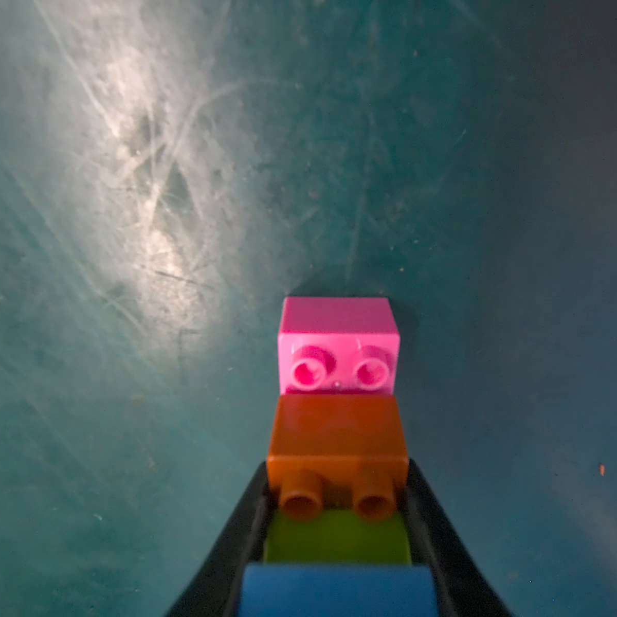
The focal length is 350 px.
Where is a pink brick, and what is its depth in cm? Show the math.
Pixel: (338, 335)
Endpoints: (278, 345), (399, 345)
Size in the image = 399 - 278 = 121 px
Real size ≈ 3.1 cm
Depth = focal length × real size / size in the image = 350 × 3.1 / 121 = 9.0 cm
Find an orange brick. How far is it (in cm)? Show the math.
Pixel: (338, 455)
Endpoints: (268, 456), (408, 457)
Size in the image = √((408 - 268)² + (457 - 456)²) = 140 px
Real size ≈ 3.1 cm
Depth = focal length × real size / size in the image = 350 × 3.1 / 140 = 7.8 cm
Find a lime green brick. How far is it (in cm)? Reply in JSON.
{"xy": [311, 545], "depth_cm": 7.2}
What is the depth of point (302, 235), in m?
0.097
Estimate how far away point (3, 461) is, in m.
0.131
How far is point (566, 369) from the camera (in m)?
0.119
